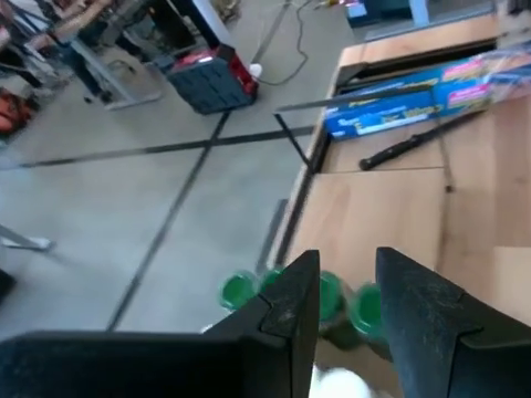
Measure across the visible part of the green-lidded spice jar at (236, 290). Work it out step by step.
Real size ≈ 4.4 cm
Endpoints: (220, 305), (254, 275)
Apparent size = √((254 − 220)² + (305 − 275)²) = 45 px
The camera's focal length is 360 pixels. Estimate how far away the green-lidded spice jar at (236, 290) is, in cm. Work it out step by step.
Distance = focal length × real size ÷ apparent size = 360 × 4.4 ÷ 45 = 35.2 cm
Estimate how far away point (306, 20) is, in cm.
292.2
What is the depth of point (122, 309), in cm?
181.7
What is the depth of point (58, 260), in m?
2.364
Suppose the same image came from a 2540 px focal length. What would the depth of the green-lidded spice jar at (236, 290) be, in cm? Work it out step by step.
Distance = focal length × real size ÷ apparent size = 2540 × 4.4 ÷ 45 = 248.4 cm
